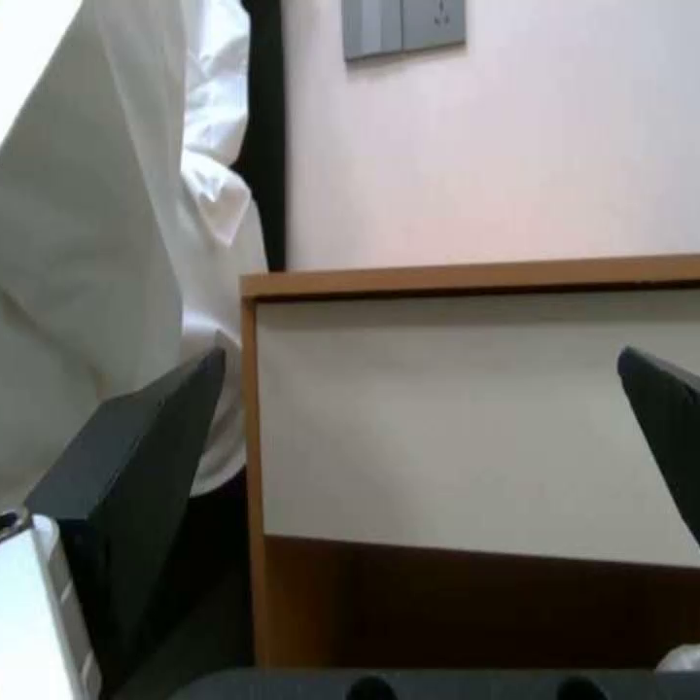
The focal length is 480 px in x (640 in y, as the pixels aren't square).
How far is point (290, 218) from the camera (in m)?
0.74
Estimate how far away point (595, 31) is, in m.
0.63
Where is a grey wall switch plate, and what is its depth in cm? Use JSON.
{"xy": [365, 40], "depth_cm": 68.9}
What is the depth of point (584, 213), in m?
0.65
